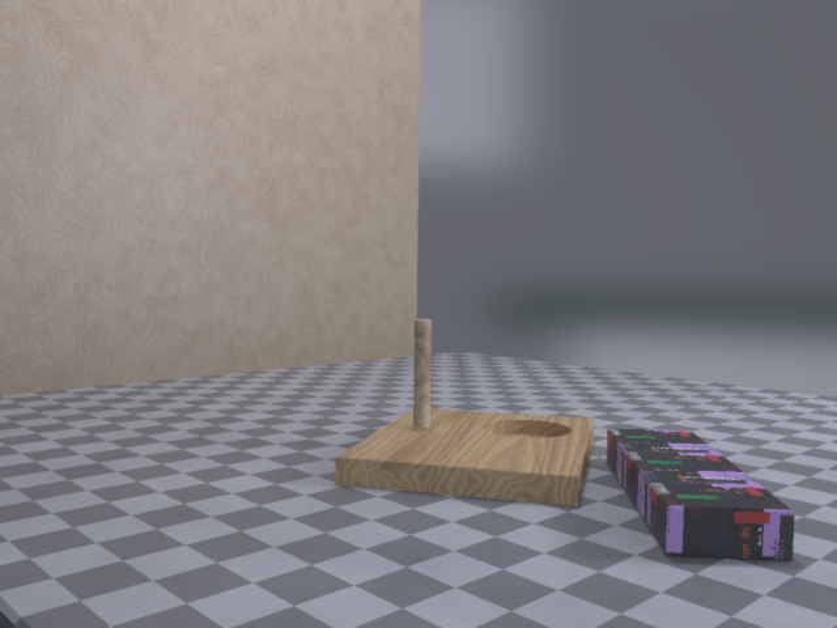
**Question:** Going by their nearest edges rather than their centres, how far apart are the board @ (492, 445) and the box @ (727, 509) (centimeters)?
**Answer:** 1

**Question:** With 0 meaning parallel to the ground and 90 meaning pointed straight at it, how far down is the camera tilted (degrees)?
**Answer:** 4

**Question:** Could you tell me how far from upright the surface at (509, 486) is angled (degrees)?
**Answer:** 0

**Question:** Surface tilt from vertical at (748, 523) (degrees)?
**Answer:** 0

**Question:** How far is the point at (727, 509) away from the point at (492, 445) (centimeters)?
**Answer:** 15

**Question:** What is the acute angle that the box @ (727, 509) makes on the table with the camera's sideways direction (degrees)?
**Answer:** 86

